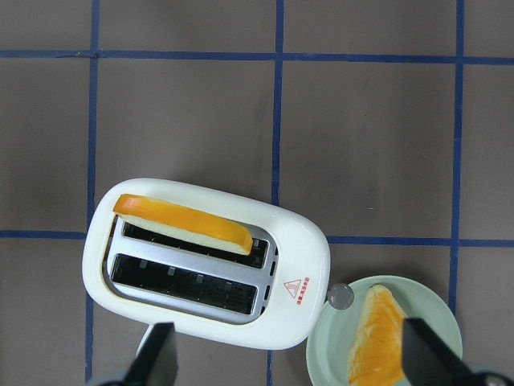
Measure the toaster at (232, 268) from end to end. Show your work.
True size ≈ 22.2 cm
Edge pixels: (87, 237), (326, 288)
Size in the image = √((326 − 87)² + (288 − 237)²) = 244 px
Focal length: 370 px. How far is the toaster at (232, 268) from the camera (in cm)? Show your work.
Depth = focal length × true size ÷ size in the image = 370 × 22.2 ÷ 244 = 33.7 cm
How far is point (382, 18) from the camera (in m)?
0.49
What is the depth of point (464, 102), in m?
0.49
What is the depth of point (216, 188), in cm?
49.6
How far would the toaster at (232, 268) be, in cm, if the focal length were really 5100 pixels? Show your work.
Depth = focal length × true size ÷ size in the image = 5100 × 22.2 ÷ 244 = 464.0 cm
